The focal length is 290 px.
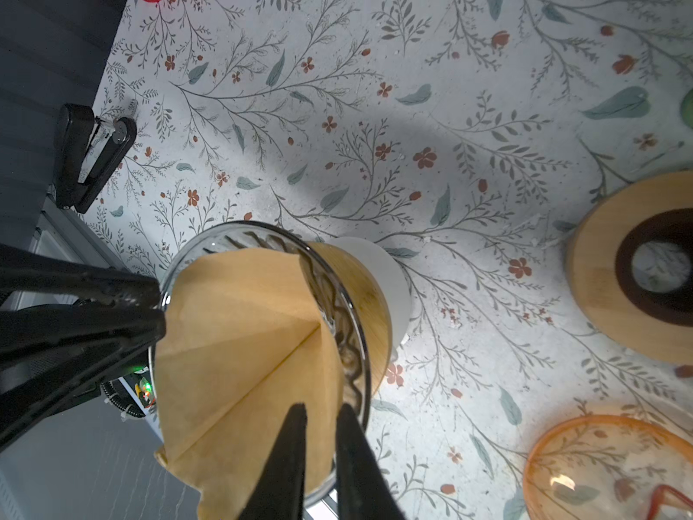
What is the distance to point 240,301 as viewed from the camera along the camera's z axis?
14.1cm

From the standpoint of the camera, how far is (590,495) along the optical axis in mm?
211

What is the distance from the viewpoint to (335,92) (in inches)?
10.53

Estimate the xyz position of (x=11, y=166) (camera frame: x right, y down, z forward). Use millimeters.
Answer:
(-484, -127, 377)

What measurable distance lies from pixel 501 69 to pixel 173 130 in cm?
34.2

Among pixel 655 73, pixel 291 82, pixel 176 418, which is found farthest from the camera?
pixel 291 82

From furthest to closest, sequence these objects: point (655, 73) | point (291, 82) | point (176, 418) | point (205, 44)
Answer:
point (205, 44), point (291, 82), point (655, 73), point (176, 418)

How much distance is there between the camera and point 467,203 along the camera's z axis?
0.234 metres

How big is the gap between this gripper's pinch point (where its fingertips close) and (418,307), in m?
0.165

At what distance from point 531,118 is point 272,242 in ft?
0.696

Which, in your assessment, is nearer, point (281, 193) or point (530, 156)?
point (530, 156)

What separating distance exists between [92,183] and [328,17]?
14.49 inches

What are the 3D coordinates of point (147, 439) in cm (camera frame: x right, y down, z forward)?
(-24.7, 20.9, 34.5)

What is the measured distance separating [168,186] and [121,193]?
8.8 centimetres

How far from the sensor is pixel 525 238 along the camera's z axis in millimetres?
222

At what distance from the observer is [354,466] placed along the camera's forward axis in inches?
2.69

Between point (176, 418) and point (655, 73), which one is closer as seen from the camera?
point (176, 418)

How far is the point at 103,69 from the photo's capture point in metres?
0.404

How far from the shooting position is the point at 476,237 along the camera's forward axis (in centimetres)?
23.2

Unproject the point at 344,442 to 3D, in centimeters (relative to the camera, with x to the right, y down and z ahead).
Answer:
(-0.1, 4.4, 7.7)

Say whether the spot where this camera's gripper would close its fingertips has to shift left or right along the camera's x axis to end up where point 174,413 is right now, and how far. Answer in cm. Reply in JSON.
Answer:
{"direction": "left", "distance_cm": 6.6}

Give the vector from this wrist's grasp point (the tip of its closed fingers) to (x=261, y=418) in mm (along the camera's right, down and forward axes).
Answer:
(-29, 18, 35)

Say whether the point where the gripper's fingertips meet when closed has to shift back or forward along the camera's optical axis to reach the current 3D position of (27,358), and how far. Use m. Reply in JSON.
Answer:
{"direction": "back", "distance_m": 0.020}

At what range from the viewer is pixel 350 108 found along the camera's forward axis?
0.263 metres

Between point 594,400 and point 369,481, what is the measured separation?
0.219m

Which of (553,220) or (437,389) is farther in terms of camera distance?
(437,389)

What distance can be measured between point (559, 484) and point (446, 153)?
23.2 cm
